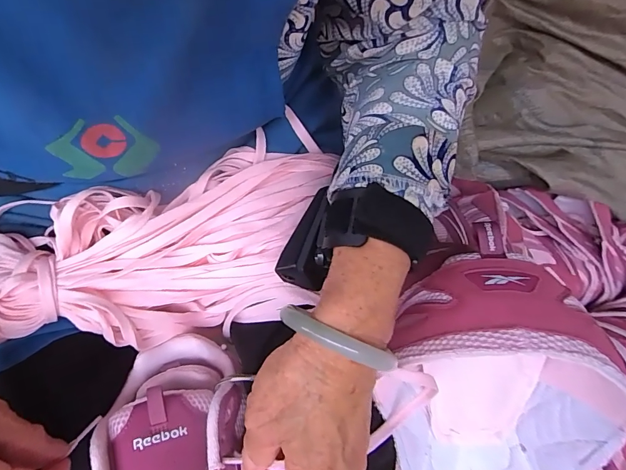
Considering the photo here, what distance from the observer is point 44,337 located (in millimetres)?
257

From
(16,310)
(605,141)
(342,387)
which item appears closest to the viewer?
(342,387)

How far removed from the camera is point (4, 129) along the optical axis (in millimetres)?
189

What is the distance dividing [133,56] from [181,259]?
147 millimetres

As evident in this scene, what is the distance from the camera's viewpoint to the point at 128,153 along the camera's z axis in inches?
8.89

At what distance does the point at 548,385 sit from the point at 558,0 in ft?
1.786

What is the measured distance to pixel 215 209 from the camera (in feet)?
0.945

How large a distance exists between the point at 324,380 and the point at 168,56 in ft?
0.601

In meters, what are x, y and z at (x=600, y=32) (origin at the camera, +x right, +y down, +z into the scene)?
(0.410, -0.293, 0.609)

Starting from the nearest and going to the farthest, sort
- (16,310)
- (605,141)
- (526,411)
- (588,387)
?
(16,310) < (588,387) < (526,411) < (605,141)

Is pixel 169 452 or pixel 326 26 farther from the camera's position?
pixel 326 26

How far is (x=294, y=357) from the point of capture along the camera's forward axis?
0.613ft

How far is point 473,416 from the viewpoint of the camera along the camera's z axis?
333mm

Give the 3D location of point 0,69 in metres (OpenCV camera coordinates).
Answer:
(-0.143, -0.075, 0.156)

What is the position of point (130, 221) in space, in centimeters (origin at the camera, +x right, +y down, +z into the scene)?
(-13.6, -1.0, 26.4)

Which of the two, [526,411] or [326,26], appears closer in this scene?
[326,26]

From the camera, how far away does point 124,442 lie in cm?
22.8

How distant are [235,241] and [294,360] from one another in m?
0.119

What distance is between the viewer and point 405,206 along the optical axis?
0.670 feet

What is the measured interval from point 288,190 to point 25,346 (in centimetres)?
23.0

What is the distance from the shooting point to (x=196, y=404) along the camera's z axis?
252 mm

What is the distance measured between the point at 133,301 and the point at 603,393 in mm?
329

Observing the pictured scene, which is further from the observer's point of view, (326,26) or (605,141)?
(605,141)
